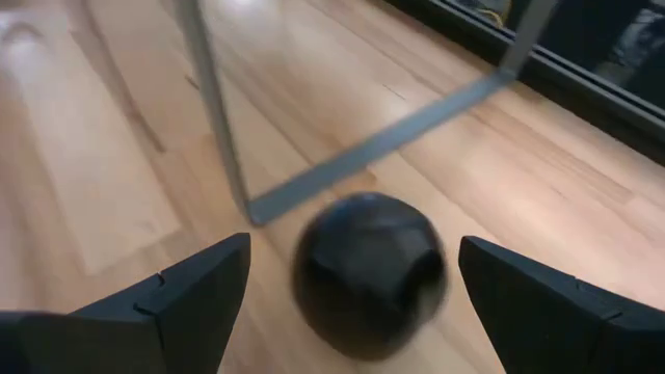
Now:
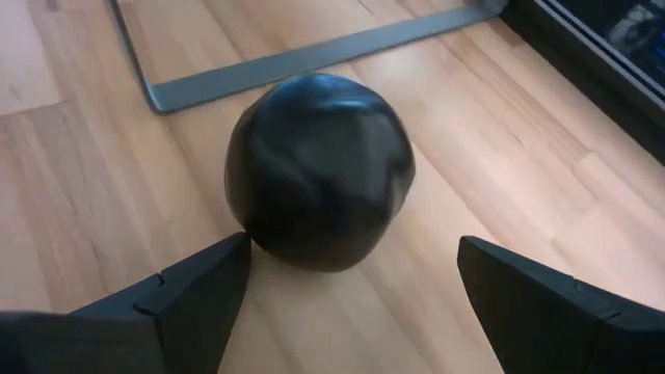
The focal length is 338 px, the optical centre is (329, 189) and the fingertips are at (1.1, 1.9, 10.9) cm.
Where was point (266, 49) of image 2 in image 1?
[325, 149]
